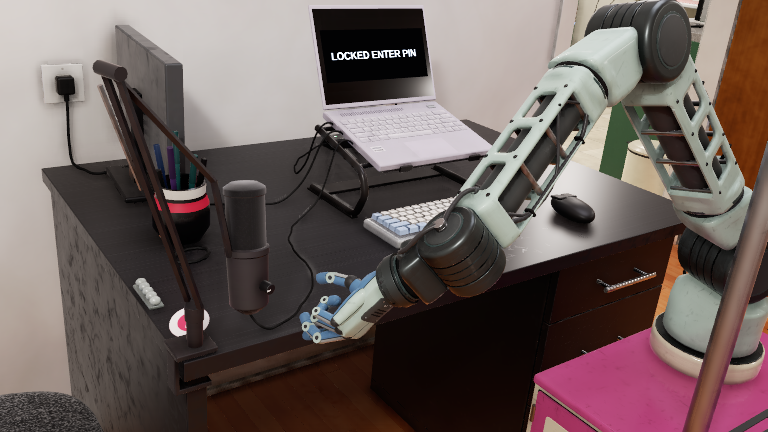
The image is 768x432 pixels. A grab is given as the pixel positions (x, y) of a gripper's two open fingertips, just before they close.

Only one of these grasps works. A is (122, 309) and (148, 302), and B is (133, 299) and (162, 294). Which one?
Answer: B

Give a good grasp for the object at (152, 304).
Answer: [[133, 298], [159, 293]]

